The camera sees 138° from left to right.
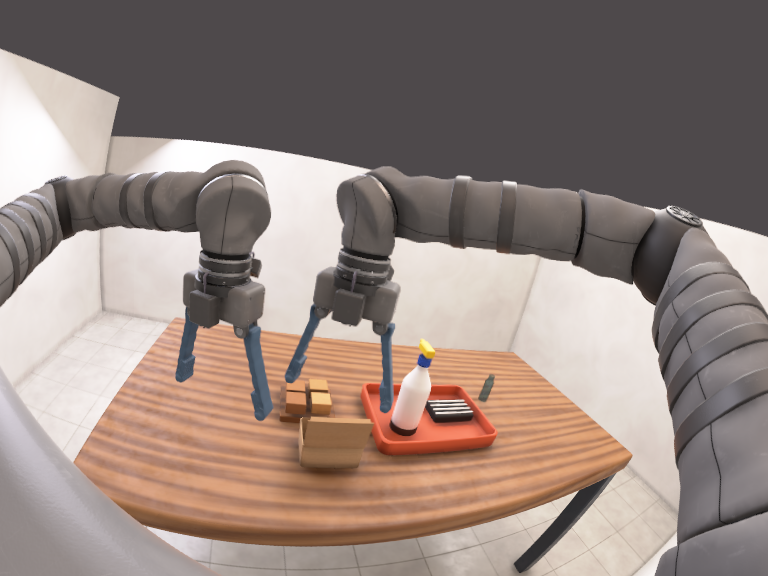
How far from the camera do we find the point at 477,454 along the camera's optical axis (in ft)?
2.409

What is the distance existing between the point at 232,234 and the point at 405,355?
1.014m

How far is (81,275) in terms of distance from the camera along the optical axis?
178.6 centimetres

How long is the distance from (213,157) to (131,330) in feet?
5.276

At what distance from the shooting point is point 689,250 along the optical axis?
16.5cm

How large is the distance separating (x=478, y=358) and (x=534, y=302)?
2.220 meters

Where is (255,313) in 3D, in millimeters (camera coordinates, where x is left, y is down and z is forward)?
(147, 29, 344)

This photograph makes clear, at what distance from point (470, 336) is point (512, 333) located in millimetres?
571

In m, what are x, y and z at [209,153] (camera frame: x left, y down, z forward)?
(1.385, -1.067, 2.112)

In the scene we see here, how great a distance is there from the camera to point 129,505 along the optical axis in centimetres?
33.9

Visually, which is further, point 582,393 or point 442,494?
point 582,393

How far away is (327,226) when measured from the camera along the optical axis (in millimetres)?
2547

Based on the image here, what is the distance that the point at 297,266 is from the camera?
258.5cm

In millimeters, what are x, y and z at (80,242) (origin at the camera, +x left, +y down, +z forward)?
(2435, -365, 1712)

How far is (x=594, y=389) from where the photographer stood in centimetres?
225.4

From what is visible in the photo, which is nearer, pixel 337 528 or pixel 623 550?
pixel 337 528

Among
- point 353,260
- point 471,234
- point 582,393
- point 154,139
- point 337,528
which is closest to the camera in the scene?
point 471,234

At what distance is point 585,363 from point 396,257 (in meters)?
1.979

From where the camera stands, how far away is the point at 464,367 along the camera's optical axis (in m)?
1.234

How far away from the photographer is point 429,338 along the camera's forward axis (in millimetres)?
3129

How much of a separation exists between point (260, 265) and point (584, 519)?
6.936 feet

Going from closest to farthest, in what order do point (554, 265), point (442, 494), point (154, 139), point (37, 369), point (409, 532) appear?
point (409, 532), point (442, 494), point (37, 369), point (154, 139), point (554, 265)

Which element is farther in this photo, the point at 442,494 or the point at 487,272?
the point at 487,272
